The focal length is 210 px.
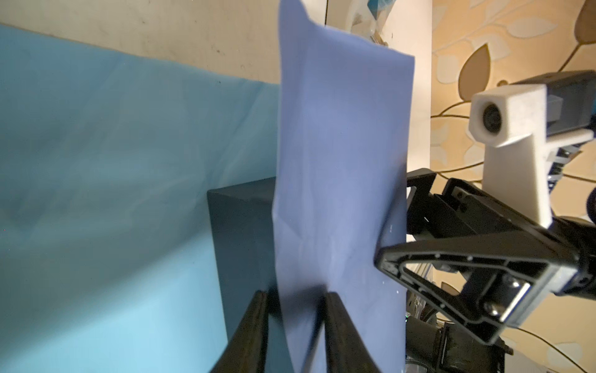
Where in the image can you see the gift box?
(241, 246)

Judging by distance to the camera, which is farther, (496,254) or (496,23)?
(496,23)

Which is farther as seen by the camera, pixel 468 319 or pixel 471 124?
pixel 471 124

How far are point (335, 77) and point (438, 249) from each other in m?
0.116

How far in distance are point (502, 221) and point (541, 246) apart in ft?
0.087

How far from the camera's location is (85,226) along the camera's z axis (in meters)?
0.089

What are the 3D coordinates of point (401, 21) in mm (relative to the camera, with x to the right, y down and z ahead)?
(167, -246, 333)

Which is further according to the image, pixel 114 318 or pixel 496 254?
pixel 496 254

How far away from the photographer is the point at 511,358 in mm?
307

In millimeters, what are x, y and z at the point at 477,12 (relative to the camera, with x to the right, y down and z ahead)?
(400, -358, 459)

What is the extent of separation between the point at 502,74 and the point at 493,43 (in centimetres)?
6.5

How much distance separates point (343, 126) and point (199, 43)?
96 mm

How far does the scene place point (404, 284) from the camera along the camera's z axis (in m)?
0.138

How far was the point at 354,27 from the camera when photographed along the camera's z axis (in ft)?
0.596

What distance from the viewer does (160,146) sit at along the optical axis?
107 mm

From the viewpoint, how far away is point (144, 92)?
100 millimetres

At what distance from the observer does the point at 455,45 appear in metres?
0.496

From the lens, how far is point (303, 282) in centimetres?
9.3
